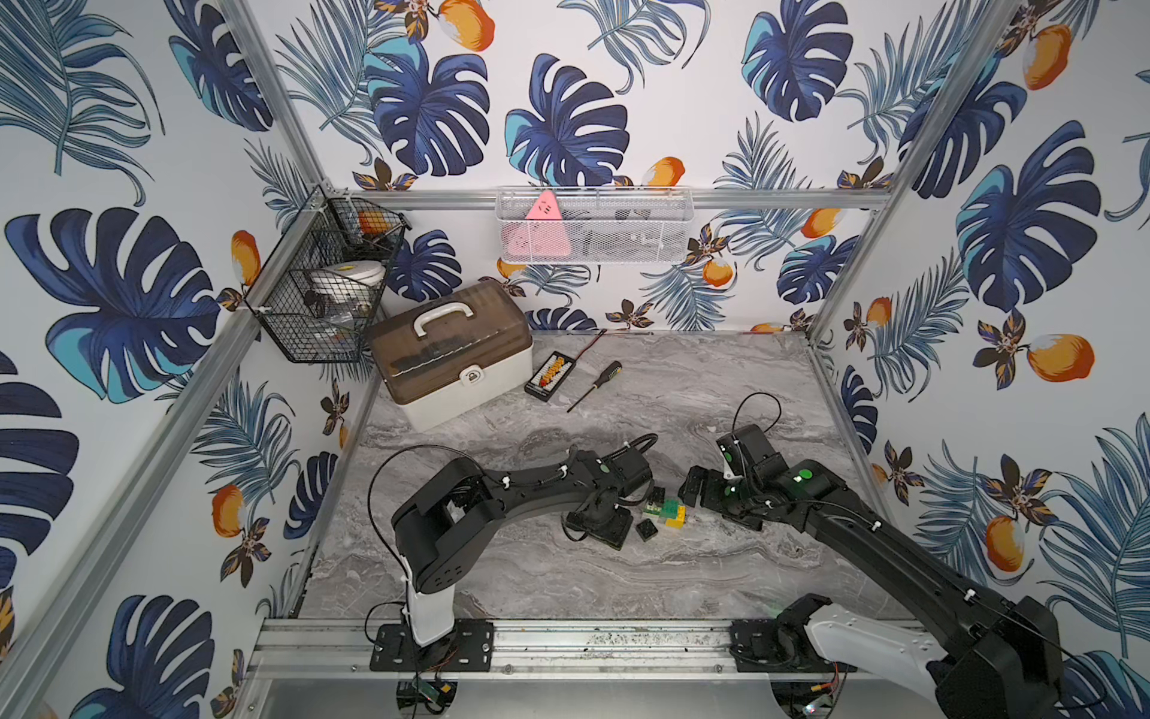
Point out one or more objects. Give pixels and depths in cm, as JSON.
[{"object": "black yellow screwdriver", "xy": [615, 368], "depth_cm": 112.2}, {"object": "black bit holder case", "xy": [549, 377], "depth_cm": 110.9}, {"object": "white storage box", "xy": [448, 357], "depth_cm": 90.3}, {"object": "black square brick", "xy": [646, 529], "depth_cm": 87.3}, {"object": "red black cable", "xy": [601, 332], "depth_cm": 123.6}]
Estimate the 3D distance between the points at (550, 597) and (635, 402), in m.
0.478
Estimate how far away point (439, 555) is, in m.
0.468
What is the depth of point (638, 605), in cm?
80.6
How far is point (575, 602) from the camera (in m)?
0.810
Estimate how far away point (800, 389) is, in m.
1.119
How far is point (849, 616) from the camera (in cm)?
61.7
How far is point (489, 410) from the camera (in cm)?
107.7
